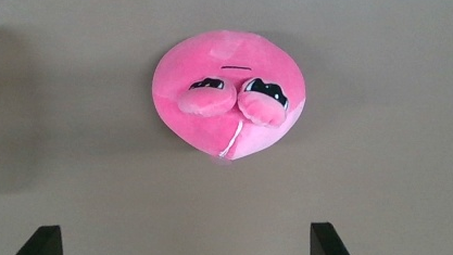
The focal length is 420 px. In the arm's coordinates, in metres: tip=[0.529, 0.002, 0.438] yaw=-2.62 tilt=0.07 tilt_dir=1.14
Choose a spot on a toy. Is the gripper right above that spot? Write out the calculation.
Toy: at (228, 93)
Where the gripper would land: (216, 97)
Offset right in the picture ≈ 0.012 m
Offset up in the picture ≈ 0.002 m
Picture right, in the arm's axes = (cos(yaw), sin(yaw)) = (cos(-2.62), sin(-2.62)) = (-0.867, -0.498)
Picture up, in the arm's axes = (-sin(yaw), cos(yaw)) = (0.498, -0.867)
Move = offset right × picture right + offset up × picture up = 0.012 × (-0.867, -0.498) + 0.002 × (0.498, -0.867) = (-0.009, -0.008) m
Goal = tip + move = (0.529, 0.002) + (-0.009, -0.008) = (0.520, -0.006) m
Length of the move = √((-0.009)² + (-0.008)²) = 0.012 m
Lined up (within 0.02 m)? 0.012 < 0.02, so yes
